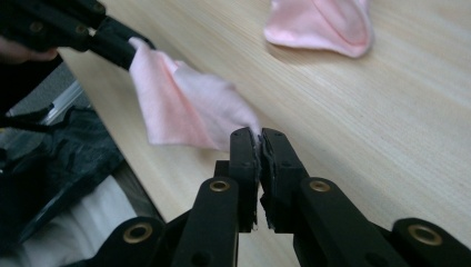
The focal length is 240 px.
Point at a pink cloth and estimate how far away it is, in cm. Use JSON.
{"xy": [312, 25], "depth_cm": 18.6}
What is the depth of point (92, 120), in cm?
29.3
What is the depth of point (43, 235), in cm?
24.5
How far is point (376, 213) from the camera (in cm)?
13.9
